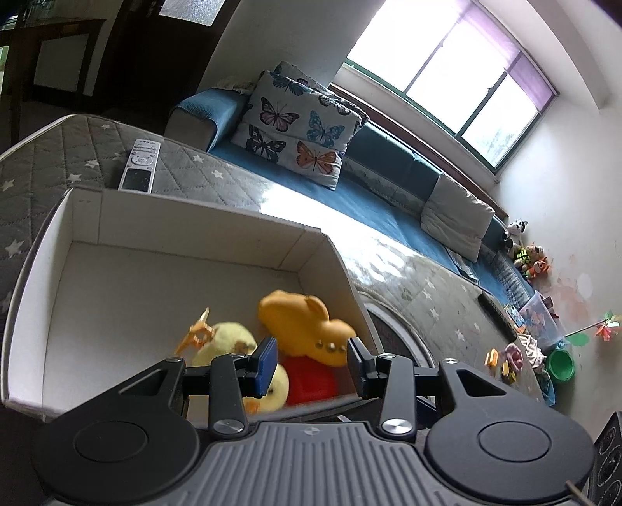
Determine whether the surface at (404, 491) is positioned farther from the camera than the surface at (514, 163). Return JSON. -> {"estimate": false}
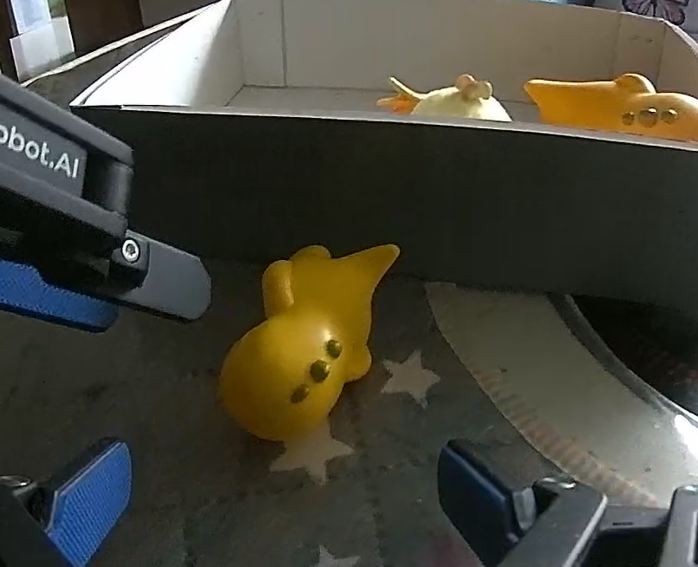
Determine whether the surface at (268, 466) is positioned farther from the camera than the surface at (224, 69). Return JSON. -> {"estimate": false}
